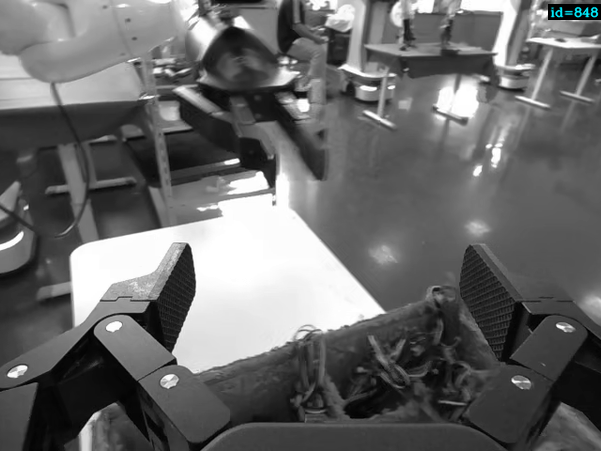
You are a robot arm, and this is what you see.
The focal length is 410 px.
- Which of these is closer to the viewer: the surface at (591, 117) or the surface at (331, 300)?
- The surface at (331, 300)
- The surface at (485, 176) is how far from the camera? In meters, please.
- ~3.09 m
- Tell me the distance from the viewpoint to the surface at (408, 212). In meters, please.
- ~2.58 m
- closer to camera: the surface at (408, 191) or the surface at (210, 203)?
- The surface at (210, 203)
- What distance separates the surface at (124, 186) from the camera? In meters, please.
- ~2.54 m
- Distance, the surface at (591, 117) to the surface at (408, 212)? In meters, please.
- ~3.30 m
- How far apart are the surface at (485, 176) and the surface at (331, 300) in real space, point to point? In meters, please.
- ~2.62 m
